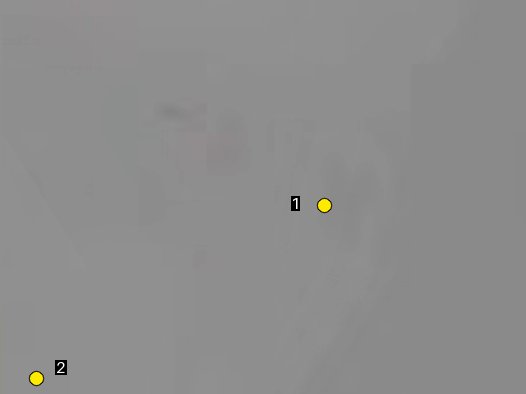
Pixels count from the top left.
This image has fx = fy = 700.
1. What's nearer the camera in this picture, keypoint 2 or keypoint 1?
Keypoint 1, by the look of it.
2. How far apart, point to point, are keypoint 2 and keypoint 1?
Just about 21.1 centimetres.
